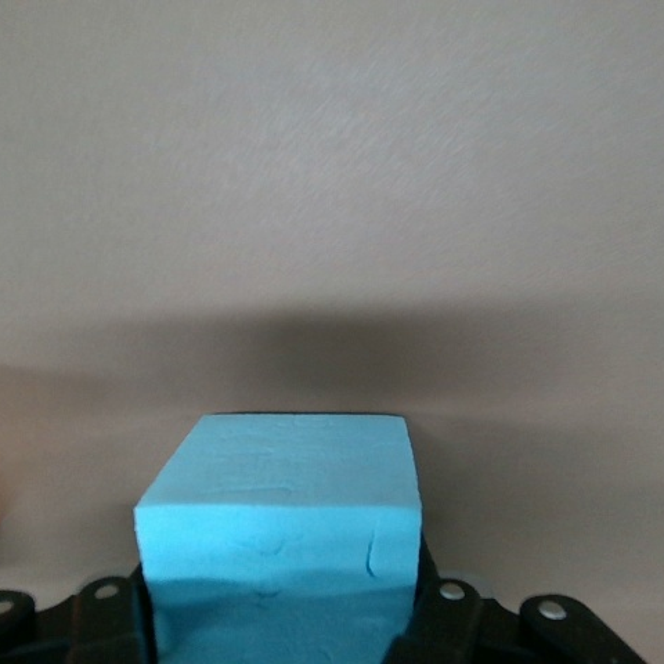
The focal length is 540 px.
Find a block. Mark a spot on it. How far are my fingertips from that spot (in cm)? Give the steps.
Where the fingertips would meet: at (295, 540), depth ≈ 16.4 cm
Block: at (277, 526), depth ≈ 10.7 cm
Forward = object depth − fingertip depth = 10.7 − 16.4 = -5.7 cm
Right of the fingertips ≈ 0.0 cm
Down from the fingertips ≈ -2.4 cm
Straight-line distance = √(forward² + right² + down²) = √((-5.7)² + 0.0² + (-2.4)²) = 6.2 cm
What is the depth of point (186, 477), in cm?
12.0
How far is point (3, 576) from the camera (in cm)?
18.5
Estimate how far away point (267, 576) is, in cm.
10.9
